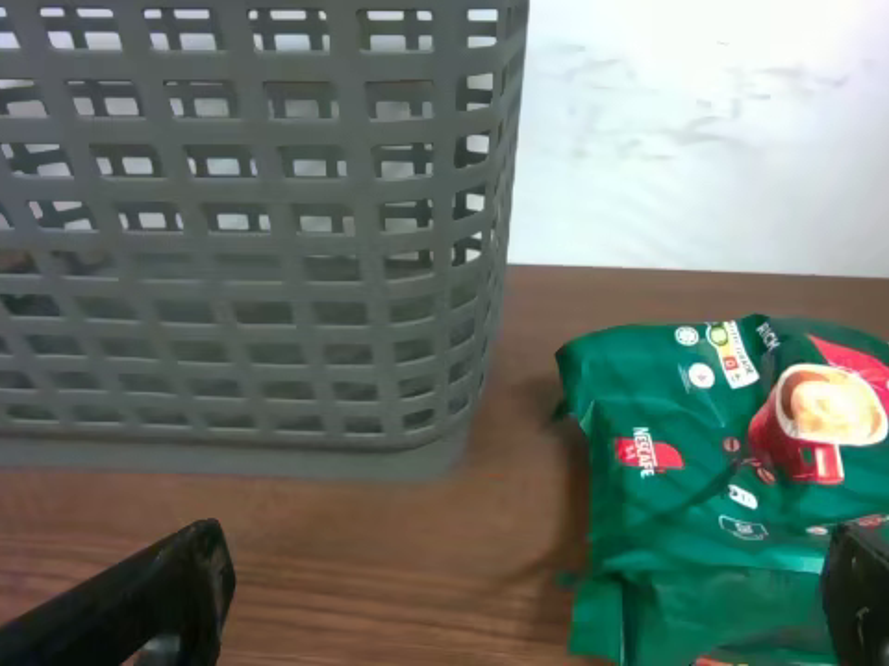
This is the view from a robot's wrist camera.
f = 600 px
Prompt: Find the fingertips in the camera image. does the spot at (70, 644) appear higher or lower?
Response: Lower

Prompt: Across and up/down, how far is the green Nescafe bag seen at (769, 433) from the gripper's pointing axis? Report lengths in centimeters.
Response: Right 11.3 cm / down 9.0 cm

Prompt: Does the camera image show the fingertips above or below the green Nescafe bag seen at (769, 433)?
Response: Below

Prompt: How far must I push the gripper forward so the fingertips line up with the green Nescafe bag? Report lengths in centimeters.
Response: 16.6 cm

